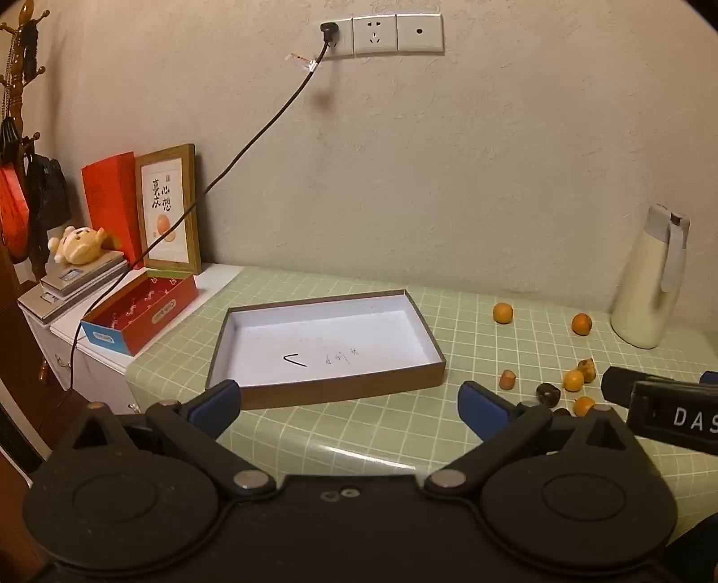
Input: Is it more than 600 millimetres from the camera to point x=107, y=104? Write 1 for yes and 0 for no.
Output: 1
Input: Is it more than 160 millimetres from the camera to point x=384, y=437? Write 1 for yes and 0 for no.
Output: 1
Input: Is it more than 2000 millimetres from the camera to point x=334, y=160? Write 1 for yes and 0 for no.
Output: 0
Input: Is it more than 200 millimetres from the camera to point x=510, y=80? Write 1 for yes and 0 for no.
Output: 1
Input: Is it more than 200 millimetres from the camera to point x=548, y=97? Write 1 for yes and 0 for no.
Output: 1
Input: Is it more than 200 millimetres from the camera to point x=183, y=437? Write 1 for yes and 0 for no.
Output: 0
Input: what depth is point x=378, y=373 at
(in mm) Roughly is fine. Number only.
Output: 427
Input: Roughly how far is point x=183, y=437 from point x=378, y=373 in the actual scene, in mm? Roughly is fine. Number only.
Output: 370
